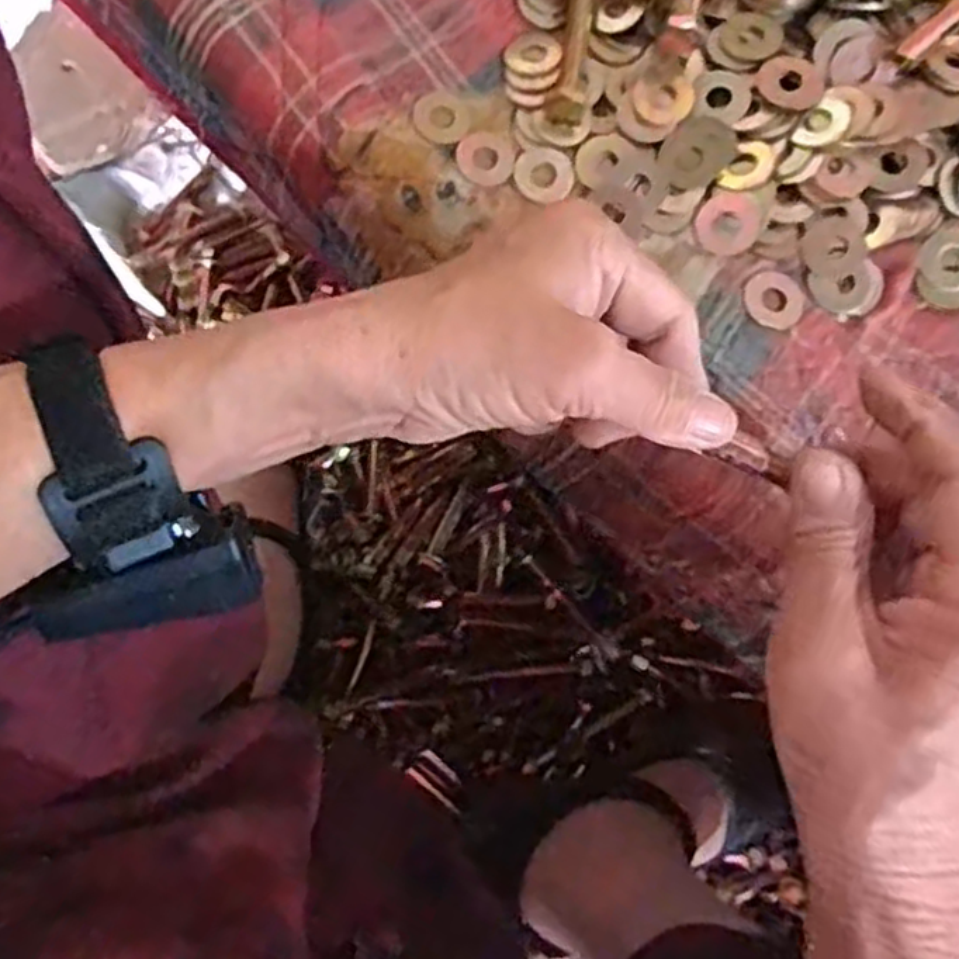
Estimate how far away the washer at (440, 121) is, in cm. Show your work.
Edges: (411, 118), (470, 118)
Real span ≈ 2.5 cm
Apparent span = 470 - 411 = 59 px
Focal length ≈ 940 px
Distance from the camera = focal length · real span / apparent span = 940 · 2.5 / 59 = 39.8 cm
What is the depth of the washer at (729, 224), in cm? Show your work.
Edges: (692, 224), (764, 224)
Real span ≈ 2.9 cm
Apparent span = 764 - 692 = 72 px
Distance from the camera = focal length · real span / apparent span = 940 · 2.9 / 72 = 37.9 cm
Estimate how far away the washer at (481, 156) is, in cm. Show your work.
Edges: (454, 159), (515, 159)
Real span ≈ 2.5 cm
Apparent span = 515 - 454 = 61 px
Distance from the camera = focal length · real span / apparent span = 940 · 2.5 / 61 = 38.5 cm
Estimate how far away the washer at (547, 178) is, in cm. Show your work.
Edges: (511, 175), (574, 175)
Real span ≈ 2.6 cm
Apparent span = 574 - 511 = 63 px
Distance from the camera = focal length · real span / apparent span = 940 · 2.6 / 63 = 38.8 cm
